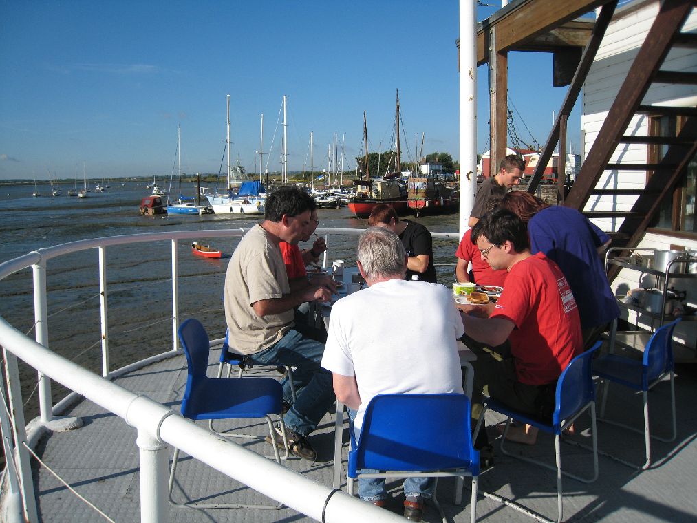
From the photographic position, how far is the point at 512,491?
2.60 m

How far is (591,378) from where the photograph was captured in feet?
8.52

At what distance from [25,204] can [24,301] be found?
7241cm

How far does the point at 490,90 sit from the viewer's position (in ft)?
17.5

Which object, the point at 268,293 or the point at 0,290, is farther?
the point at 0,290

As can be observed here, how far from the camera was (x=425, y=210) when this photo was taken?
140 ft

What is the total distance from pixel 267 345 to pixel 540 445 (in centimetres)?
170

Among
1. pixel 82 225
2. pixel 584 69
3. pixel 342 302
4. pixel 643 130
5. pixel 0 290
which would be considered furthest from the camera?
pixel 82 225

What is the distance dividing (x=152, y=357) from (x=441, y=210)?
4105cm

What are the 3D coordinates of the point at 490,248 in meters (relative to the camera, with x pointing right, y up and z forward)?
(0.75, 0.07, 2.78)

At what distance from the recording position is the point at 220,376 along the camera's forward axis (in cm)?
345

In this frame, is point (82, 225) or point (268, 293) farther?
point (82, 225)

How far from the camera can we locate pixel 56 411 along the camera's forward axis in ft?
11.2

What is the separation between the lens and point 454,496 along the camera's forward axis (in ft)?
8.30

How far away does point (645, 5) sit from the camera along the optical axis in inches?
214

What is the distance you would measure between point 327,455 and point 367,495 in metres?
0.66

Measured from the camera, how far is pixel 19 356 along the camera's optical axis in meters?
1.51

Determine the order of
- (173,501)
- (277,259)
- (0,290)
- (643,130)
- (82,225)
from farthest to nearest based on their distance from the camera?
(82,225) > (0,290) > (643,130) > (277,259) > (173,501)

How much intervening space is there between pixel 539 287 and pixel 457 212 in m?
43.8

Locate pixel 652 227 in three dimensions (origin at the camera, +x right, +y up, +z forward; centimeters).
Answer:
(304, 34, 524)

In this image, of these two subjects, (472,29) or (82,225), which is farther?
(82,225)

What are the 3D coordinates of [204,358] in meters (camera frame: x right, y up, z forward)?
(-0.74, -0.50, 2.69)

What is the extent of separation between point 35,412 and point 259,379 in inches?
237
